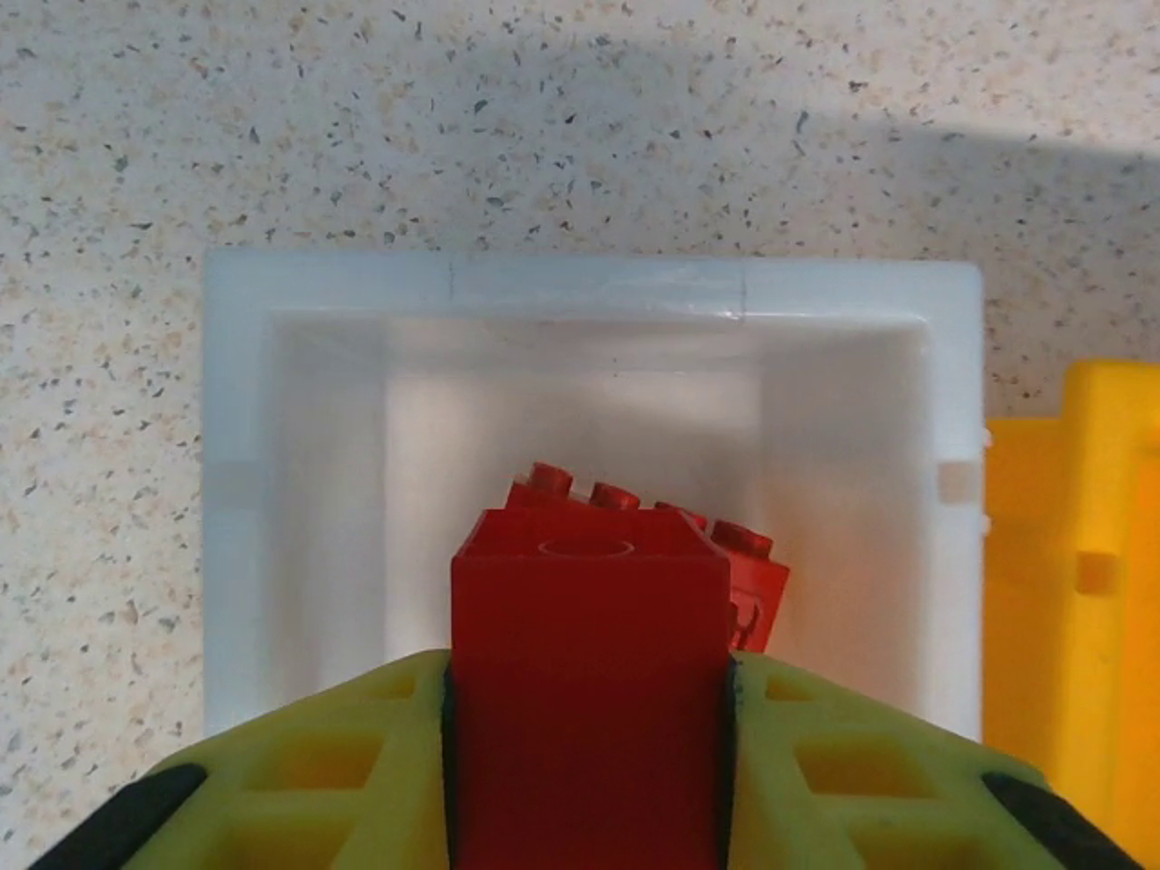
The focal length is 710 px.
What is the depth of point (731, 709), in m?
0.07
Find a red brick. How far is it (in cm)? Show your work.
Position in the image: (586, 618)
Edge pixels: (454, 689), (724, 689)
Span in pixels = 724 - 454 = 270 px
Actual span ~ 3.0 cm
Distance from the camera = focal length * actual span / span in pixels = 710 * 3.0 / 270 = 7.9 cm
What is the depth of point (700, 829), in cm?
7.9
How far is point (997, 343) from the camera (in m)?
0.19
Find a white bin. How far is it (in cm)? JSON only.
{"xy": [597, 287], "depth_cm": 10.6}
